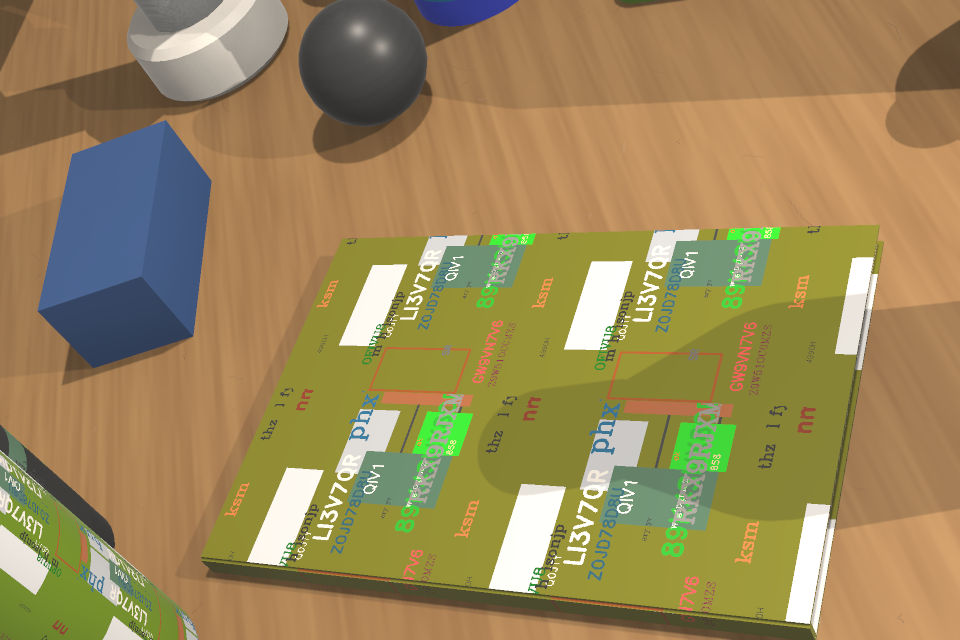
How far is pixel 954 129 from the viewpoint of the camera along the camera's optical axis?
1.614 feet

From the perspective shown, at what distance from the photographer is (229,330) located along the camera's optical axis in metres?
0.574

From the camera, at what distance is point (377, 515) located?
1.541ft

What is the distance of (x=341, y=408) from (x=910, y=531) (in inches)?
8.20

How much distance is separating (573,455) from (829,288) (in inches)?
4.01

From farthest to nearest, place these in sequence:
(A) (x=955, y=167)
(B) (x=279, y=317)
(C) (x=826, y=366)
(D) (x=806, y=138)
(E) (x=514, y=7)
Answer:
(E) (x=514, y=7) → (B) (x=279, y=317) → (D) (x=806, y=138) → (A) (x=955, y=167) → (C) (x=826, y=366)

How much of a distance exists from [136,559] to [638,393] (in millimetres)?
200

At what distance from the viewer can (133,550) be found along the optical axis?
0.517 meters

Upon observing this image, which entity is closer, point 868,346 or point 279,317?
point 868,346

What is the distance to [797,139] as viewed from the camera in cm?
51.8

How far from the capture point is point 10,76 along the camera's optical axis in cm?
78.1

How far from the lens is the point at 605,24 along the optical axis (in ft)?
1.986

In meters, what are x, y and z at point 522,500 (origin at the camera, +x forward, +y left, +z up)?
(0.451, -0.014, -0.059)

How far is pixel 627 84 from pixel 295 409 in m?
0.195

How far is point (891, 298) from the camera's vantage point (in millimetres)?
457

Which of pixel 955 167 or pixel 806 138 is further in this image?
pixel 806 138

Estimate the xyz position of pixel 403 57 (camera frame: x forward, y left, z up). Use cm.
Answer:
(58.6, 3.3, 11.2)
